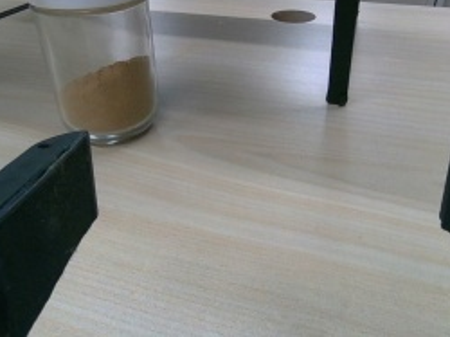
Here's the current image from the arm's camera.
Q1. Judging by the image, how wide do you think the spice jar at x=96, y=40 is? Give it in millimeters. No need to be exact. Leave out the unit.
A1. 64

Q2. What's the z-distance of the spice jar at x=96, y=40 from the camera? Give it in millimeters. No need to be exact. Leave out the unit.
A2. 227

